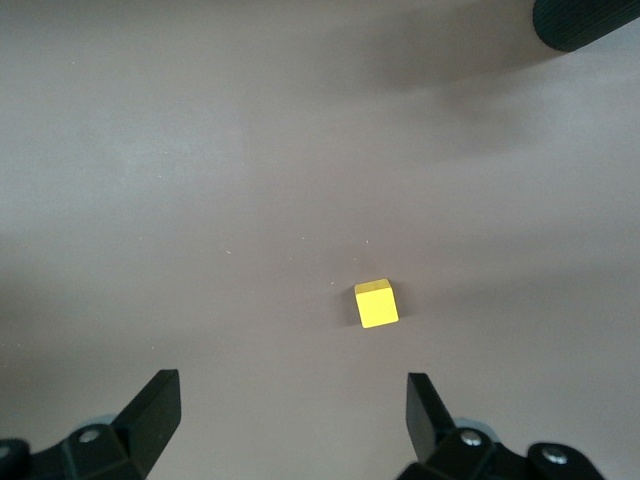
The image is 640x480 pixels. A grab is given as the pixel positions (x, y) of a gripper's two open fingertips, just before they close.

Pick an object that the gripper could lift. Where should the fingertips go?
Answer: [[350, 305], [399, 295]]

